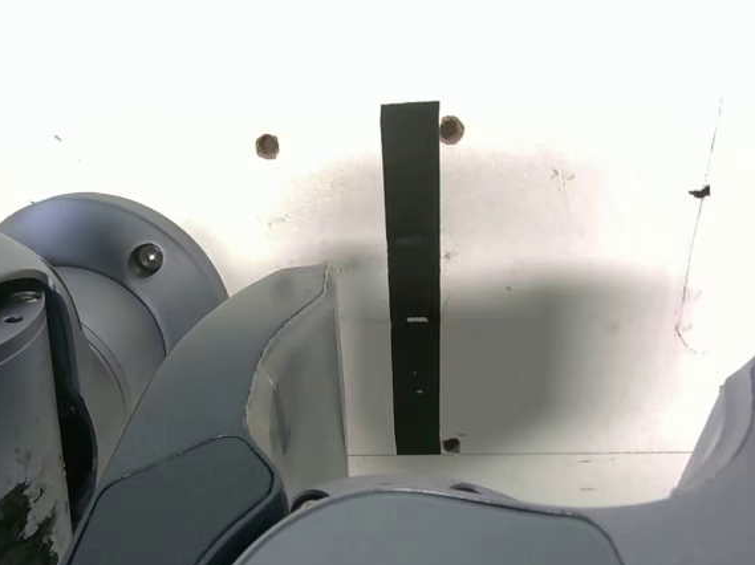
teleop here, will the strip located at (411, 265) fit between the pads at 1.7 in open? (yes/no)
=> Yes.
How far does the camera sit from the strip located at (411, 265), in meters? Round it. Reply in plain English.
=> The estimated depth of the strip located at (411, 265) from the camera is 0.20 m.
